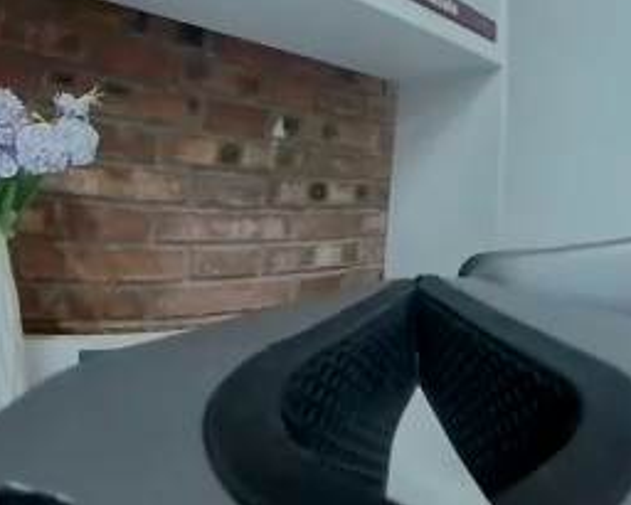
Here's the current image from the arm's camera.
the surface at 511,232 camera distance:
82.7 cm
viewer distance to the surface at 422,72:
55.8 cm
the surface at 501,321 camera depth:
8.5 cm
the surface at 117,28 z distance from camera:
46.2 cm
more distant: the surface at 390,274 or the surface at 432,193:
The surface at 390,274
